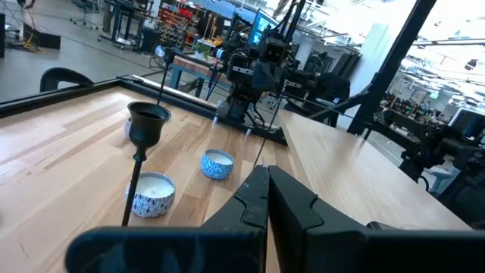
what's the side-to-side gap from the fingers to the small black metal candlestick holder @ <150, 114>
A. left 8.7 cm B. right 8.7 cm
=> A
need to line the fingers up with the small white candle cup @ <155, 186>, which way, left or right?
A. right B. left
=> B
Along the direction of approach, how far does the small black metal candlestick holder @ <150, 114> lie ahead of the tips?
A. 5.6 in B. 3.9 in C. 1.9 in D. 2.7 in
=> B
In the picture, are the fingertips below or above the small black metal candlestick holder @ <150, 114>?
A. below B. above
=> A
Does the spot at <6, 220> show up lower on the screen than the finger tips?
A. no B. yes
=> B
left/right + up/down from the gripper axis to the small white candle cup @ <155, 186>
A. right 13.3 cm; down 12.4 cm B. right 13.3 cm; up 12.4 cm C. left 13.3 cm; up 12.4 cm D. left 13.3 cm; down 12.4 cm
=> D
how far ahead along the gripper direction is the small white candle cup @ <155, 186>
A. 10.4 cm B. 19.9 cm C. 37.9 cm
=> B
